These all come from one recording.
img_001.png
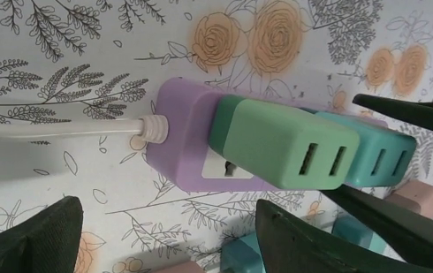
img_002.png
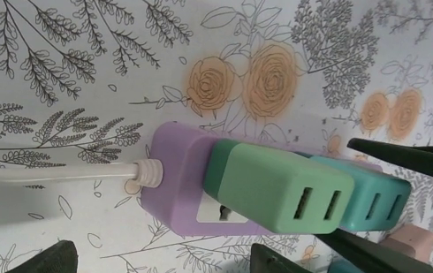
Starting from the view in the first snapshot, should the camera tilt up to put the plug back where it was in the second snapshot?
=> yes
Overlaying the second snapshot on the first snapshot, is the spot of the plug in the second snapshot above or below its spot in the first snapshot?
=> below
